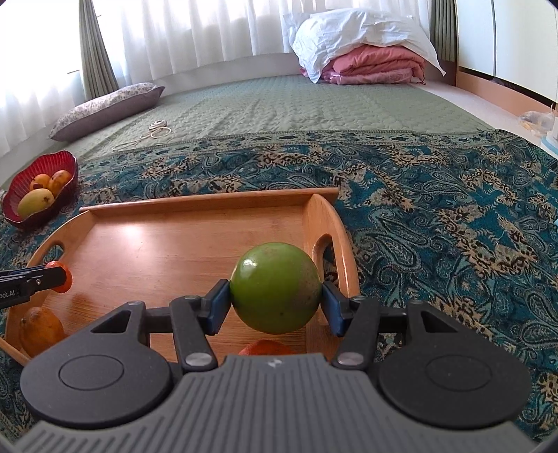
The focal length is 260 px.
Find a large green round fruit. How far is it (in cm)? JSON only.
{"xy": [276, 286], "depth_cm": 11.9}
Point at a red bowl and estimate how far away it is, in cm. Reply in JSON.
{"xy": [62, 159], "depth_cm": 44.2}
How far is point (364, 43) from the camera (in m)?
0.94
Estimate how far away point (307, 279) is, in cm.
12.4
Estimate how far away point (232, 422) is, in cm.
3.8
